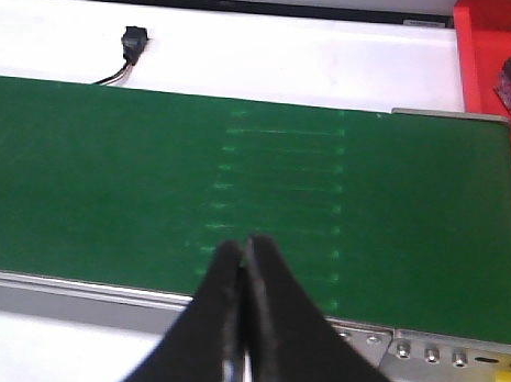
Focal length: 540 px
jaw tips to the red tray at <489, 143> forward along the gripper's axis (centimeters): 23
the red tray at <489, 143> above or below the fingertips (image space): above
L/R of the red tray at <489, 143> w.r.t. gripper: right
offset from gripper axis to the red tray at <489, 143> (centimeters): right by 16, down by 6
